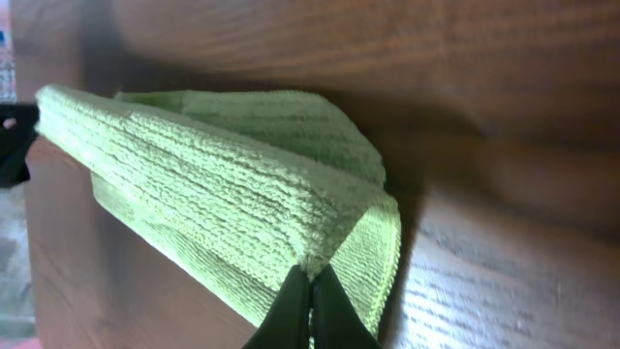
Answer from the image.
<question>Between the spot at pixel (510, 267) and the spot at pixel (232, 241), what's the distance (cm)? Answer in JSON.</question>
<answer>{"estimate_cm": 10.4}</answer>
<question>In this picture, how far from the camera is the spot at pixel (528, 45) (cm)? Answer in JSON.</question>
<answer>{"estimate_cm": 9.6}</answer>
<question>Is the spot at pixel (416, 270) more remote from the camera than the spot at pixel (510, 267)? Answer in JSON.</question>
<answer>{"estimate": true}</answer>
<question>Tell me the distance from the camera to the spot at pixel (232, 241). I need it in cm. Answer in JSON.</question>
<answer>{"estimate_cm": 13.5}</answer>
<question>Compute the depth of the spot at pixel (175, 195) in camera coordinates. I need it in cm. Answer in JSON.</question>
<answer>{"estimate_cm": 15.8}</answer>
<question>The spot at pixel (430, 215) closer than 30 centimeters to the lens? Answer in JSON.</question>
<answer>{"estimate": true}</answer>
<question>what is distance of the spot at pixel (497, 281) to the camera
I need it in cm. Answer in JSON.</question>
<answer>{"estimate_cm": 10.7}</answer>
